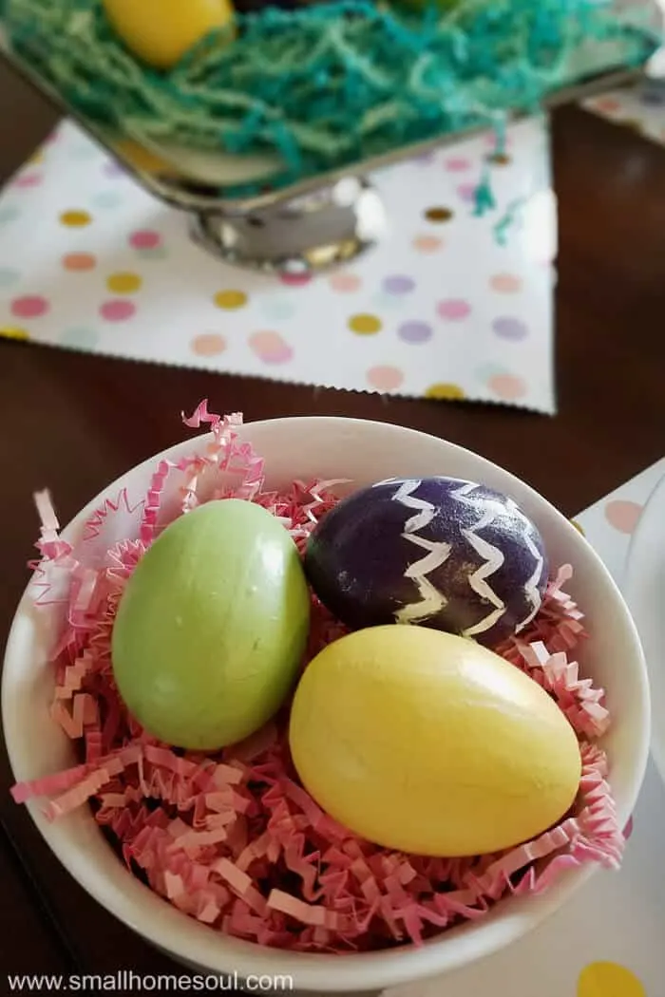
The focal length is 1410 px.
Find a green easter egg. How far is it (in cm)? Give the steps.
Pixel: (212, 626)
Edges: (176, 745), (247, 502)
Span in the image = √((247 − 176)² + (745 − 502)²) = 253 px
Actual span ≈ 5.4 cm
Depth = focal length × actual span ÷ span in the image = 1410 × 5.4 ÷ 253 = 30.1 cm
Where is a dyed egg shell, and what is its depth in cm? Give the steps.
Pixel: (430, 743)
Edges: (295, 697), (577, 791)
Span in the image = √((577 − 295)² + (791 − 697)²) = 297 px
Actual span ≈ 6.0 cm
Depth = focal length × actual span ÷ span in the image = 1410 × 6.0 ÷ 297 = 28.5 cm
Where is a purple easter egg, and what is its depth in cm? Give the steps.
Pixel: (428, 558)
Edges: (307, 546), (546, 571)
Span in the image = √((546 − 307)² + (571 − 546)²) = 240 px
Actual span ≈ 5.3 cm
Depth = focal length × actual span ÷ span in the image = 1410 × 5.3 ÷ 240 = 31.1 cm
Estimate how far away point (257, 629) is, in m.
0.297
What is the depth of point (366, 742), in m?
0.280
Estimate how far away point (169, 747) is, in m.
0.309
